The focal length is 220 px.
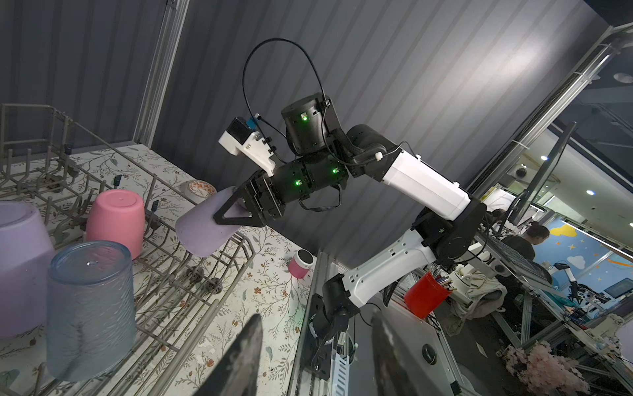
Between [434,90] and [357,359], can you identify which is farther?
[434,90]

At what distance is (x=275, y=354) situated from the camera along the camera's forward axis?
458 millimetres

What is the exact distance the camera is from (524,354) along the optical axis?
7.368 ft

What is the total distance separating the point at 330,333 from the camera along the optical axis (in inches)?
19.12

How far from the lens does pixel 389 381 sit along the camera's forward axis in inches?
2.86

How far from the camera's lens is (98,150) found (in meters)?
0.618

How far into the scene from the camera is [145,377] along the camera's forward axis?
329 millimetres

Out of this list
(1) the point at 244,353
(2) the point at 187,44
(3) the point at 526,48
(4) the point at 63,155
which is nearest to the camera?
(1) the point at 244,353

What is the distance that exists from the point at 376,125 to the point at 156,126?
74.9cm

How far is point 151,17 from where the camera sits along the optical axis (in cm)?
60.1

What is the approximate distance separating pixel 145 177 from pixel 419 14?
0.856 meters

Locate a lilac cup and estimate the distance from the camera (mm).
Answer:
[202,229], 347 mm

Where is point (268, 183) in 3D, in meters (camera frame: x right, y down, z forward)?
(-0.071, -0.020, 0.324)

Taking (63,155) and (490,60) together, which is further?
(490,60)

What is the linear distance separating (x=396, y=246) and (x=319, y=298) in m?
0.279

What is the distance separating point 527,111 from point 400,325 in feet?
2.340

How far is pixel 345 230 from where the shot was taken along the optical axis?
804 millimetres

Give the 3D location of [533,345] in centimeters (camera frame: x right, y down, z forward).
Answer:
(226.5, 142.9, 230.7)
